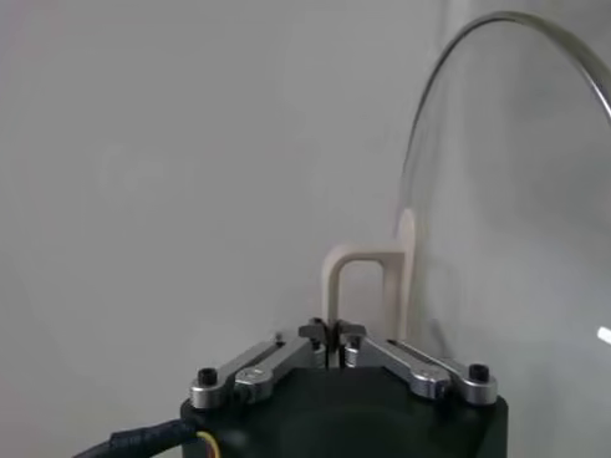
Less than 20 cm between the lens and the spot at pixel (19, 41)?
no
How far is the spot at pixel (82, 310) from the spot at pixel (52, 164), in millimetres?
231 mm
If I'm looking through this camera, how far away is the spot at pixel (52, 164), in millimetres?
595 mm
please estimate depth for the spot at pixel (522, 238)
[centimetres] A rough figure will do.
30 cm
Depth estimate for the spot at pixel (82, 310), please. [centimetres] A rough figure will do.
65 cm
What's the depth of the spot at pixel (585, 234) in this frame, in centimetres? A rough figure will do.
23 cm
